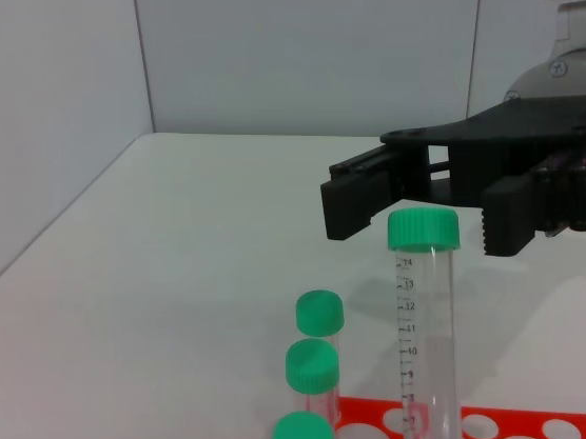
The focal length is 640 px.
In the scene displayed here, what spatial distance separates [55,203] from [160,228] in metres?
0.104

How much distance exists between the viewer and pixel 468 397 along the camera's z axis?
0.400 metres

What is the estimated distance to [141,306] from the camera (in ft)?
1.579

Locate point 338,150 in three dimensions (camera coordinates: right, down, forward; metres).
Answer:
(0.053, -0.080, 0.740)

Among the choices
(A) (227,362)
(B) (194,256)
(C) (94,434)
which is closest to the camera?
(C) (94,434)

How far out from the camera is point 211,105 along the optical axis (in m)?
0.795

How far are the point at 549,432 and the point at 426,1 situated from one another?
52.5 centimetres

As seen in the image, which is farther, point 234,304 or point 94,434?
point 234,304

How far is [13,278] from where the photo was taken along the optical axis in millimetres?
515

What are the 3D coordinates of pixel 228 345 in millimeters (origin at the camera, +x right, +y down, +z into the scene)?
(-45, 87, 442)

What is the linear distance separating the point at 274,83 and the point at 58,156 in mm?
284

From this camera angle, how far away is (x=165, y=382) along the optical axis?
1.351 feet

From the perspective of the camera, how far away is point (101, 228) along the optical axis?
585 mm

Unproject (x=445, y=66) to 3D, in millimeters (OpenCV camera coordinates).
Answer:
(174, -175, 738)

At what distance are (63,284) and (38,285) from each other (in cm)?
1.9

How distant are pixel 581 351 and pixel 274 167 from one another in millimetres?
367

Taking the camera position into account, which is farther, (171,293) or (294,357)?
(171,293)

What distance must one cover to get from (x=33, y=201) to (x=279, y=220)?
21.8 centimetres

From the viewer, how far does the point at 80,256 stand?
1.784 feet

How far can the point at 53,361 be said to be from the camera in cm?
43.0

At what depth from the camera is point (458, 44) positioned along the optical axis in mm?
725

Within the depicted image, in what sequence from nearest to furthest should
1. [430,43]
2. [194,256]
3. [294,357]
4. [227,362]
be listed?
1. [294,357]
2. [227,362]
3. [194,256]
4. [430,43]
